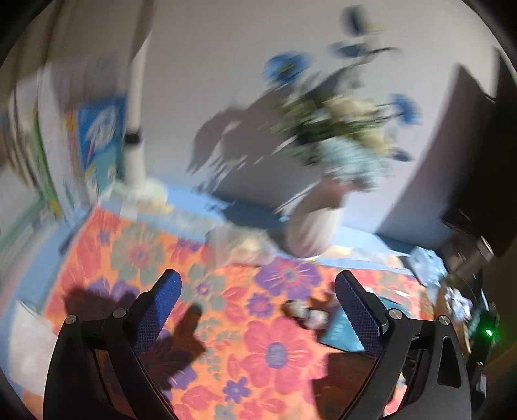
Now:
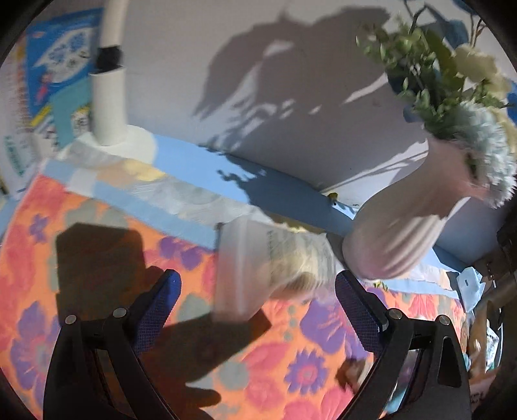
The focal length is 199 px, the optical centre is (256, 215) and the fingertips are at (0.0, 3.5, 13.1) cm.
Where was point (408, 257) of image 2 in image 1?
[314, 237]
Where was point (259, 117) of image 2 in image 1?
[227, 168]
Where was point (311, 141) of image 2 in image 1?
[260, 180]
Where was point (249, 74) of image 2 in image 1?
[217, 144]
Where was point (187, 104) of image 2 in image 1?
[183, 164]
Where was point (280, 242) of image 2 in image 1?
[239, 235]
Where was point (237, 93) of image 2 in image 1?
[212, 156]
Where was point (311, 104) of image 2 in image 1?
[255, 158]
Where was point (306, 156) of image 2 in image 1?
[259, 189]
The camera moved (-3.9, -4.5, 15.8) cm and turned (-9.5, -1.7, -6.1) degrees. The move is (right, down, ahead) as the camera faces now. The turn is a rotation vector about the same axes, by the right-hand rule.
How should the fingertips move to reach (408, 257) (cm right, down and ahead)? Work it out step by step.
Same point in image 1: (314, 237)
Lens distortion: too large to triangulate
Depth by eye ≈ 14.2 cm
Right of the camera ≈ 14.0 cm
Down from the camera ≈ 3.8 cm
From the fingertips = (right, down, depth) - fingertips = (14.0, 3.8, 14.2) - (0.0, 3.5, 13.1) = (14.0, 0.3, 1.1) cm
Would the fingertips close on that exact spot? no
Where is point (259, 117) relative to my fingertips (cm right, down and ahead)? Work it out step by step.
Same point in image 1: (227, 168)
Lens distortion: too large to triangulate
Depth by eye ≈ 22.7 cm
Right of the camera ≈ 0.4 cm
Down from the camera ≈ -12.3 cm
From the fingertips = (right, down, depth) - fingertips = (0.4, -12.3, 22.7) - (0.0, 3.5, 13.1) = (0.4, -15.8, 9.6) cm
Would the fingertips close on that exact spot? no
